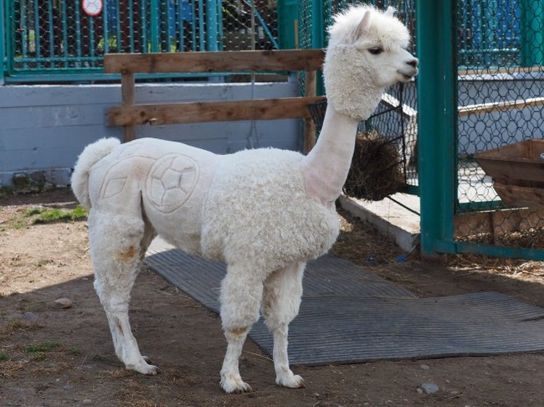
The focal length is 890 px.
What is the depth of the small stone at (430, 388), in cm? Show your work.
Endpoints: (420, 388), (438, 388)
Physical size ≈ 8.9 cm
Size in pixels = 438 - 420 = 18 px
Distance from the camera = focal length · physical size / size in pixels = 890 · 8.9 / 18 = 440.1 cm
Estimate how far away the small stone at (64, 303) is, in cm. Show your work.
Endpoints: (54, 303), (72, 302)
Physical size ≈ 11.6 cm
Size in pixels = √((72 - 54)² + (303 - 302)²) = 18 px
Distance from the camera = focal length · physical size / size in pixels = 890 · 11.6 / 18 = 573.6 cm
